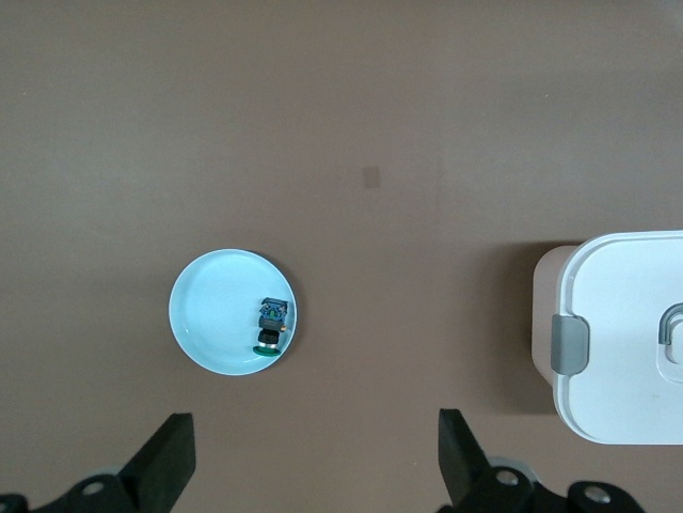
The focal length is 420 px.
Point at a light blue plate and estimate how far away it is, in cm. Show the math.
Pixel: (219, 293)
Edge pixels: (232, 249), (232, 374)
Apparent span = 374 - 249 = 125 px
Physical span: about 18.2 cm
Depth = focal length * physical span / apparent span = 420 * 18.2 / 125 = 61.2 cm
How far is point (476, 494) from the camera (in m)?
0.10
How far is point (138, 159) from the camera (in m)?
0.59
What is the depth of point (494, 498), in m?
0.10
